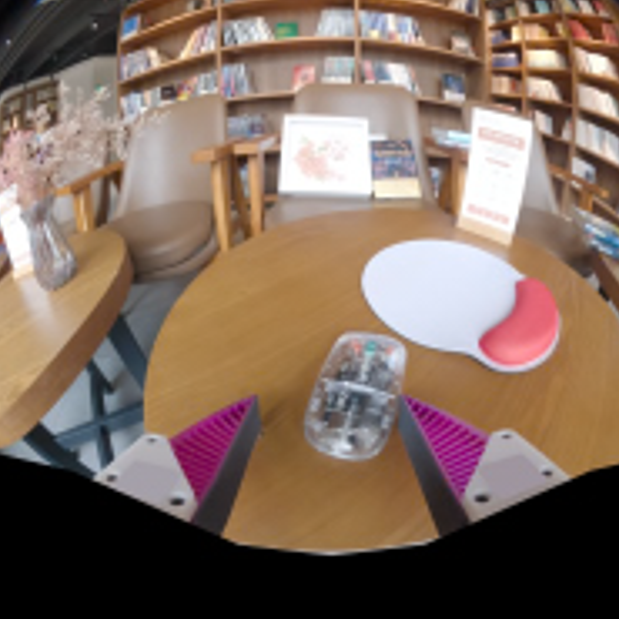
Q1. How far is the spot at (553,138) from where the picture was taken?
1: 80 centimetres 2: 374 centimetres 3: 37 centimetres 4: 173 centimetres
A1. 4

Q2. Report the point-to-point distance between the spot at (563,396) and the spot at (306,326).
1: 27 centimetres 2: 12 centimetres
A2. 1

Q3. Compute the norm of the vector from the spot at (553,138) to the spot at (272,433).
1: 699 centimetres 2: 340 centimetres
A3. 2

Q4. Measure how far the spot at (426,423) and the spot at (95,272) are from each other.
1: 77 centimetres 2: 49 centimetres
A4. 2

